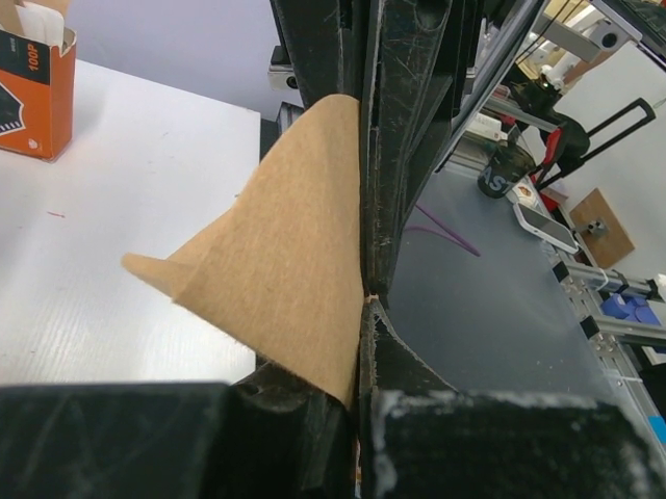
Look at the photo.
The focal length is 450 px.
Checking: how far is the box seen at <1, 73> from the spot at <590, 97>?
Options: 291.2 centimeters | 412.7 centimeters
291.2 centimeters
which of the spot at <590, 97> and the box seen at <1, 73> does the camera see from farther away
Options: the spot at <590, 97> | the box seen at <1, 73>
the spot at <590, 97>
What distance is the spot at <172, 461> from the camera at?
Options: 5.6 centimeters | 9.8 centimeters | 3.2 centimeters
3.2 centimeters
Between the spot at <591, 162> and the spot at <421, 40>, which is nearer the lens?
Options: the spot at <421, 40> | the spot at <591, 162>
the spot at <421, 40>
